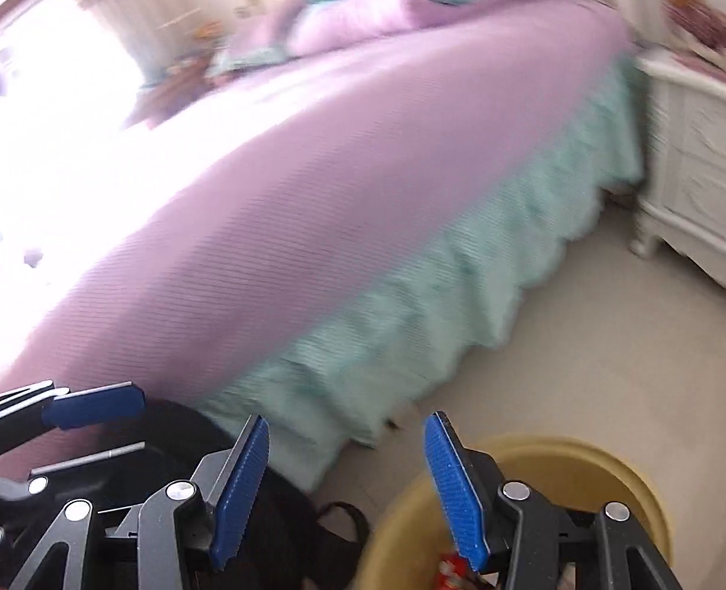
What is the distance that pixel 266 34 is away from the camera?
3.216 ft

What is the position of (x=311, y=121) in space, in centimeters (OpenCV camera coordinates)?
(-4.8, -17.1, 32.7)

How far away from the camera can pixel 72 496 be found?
3.03 inches

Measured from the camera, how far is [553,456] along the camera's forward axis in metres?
0.280

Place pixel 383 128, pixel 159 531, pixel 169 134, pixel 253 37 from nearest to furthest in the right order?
1. pixel 159 531
2. pixel 383 128
3. pixel 169 134
4. pixel 253 37

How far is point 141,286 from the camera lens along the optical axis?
25.1 cm

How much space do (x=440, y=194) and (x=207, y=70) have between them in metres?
2.280

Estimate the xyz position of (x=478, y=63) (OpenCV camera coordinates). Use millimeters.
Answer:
(139, -279, 355)

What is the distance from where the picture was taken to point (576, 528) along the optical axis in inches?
2.44

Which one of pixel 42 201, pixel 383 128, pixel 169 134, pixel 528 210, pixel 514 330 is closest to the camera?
pixel 383 128

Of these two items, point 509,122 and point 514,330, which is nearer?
point 509,122

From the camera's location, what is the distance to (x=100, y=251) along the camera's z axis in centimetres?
29.7

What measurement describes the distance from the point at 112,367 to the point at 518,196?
1.649 feet

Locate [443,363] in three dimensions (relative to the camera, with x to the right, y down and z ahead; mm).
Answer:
(115, 96, 505)

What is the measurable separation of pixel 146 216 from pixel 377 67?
31.9cm

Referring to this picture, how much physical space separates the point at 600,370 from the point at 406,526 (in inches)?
18.98

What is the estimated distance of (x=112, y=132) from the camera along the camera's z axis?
1672 millimetres

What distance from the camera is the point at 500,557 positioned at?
0.189ft

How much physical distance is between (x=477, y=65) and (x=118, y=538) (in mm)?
482

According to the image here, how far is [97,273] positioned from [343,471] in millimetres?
520

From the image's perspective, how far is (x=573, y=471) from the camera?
0.279 meters

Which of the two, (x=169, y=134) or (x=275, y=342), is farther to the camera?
(x=169, y=134)
